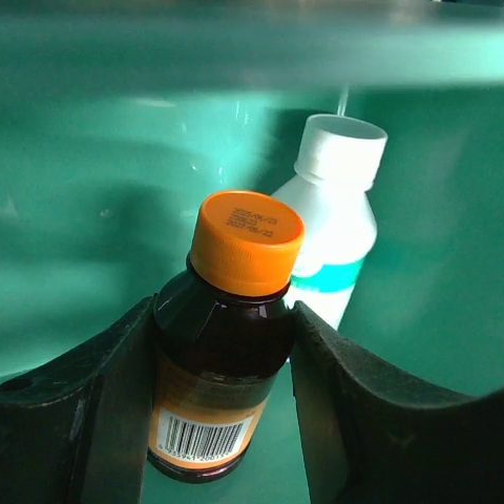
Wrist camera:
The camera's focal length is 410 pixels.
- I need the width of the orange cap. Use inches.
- 1.1 inches
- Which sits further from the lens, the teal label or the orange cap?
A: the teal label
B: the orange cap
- A
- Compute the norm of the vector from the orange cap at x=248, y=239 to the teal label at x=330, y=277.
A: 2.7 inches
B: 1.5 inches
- A
